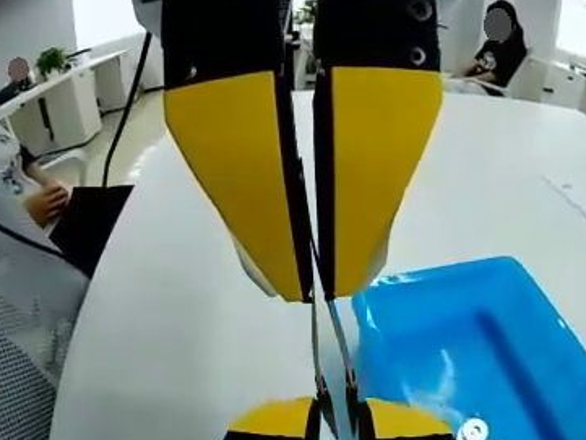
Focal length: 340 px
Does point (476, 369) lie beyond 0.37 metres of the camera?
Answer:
No.
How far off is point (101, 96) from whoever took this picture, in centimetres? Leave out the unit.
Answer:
345.3
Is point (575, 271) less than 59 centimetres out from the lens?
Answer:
Yes.
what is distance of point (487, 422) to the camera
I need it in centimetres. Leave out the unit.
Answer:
15.4
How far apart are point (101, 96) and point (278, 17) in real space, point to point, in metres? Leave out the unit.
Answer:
4.358
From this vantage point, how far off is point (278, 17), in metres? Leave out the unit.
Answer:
0.056
